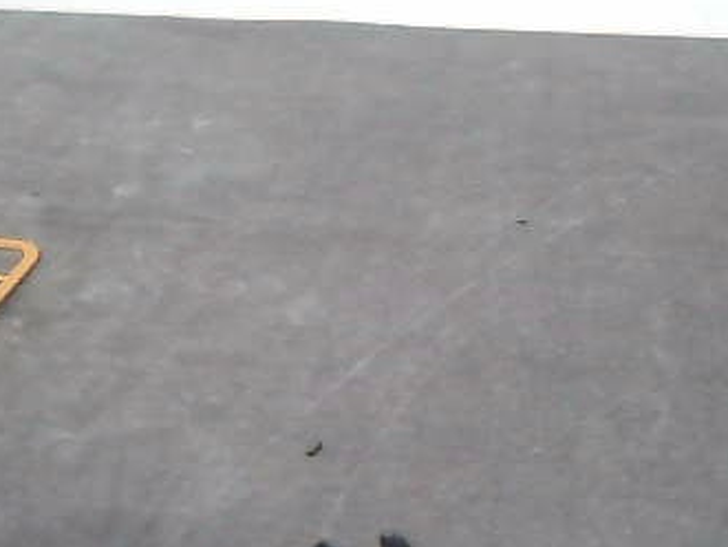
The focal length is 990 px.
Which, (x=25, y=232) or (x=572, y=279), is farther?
(x=25, y=232)

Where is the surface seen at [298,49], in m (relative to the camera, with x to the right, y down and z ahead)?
(-0.042, -0.145, 0.657)

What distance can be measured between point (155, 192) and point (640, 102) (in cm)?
28.6

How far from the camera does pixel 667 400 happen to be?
0.34m

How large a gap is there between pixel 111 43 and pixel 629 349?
43.2 cm

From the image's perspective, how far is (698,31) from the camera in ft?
2.24

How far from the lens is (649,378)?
34.8cm

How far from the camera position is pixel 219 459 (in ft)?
1.01

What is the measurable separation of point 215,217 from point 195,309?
0.08 metres

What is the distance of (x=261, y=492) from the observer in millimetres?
295

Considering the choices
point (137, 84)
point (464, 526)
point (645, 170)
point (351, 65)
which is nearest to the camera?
point (464, 526)

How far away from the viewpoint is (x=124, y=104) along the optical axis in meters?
0.56

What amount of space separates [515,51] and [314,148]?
0.20 m

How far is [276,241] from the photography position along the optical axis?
1.420 ft

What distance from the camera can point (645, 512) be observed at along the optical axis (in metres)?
0.29

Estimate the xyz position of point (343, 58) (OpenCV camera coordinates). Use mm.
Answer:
(-13, -136, 645)

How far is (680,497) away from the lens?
0.30m

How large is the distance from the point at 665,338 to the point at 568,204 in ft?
0.37

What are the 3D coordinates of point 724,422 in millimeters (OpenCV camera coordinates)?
(119, 49, 327)

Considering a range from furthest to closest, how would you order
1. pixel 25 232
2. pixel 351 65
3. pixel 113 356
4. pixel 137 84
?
pixel 351 65 > pixel 137 84 > pixel 25 232 > pixel 113 356

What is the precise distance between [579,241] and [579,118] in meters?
0.14

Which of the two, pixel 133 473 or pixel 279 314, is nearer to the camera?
pixel 133 473

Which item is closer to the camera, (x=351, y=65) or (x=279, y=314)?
(x=279, y=314)
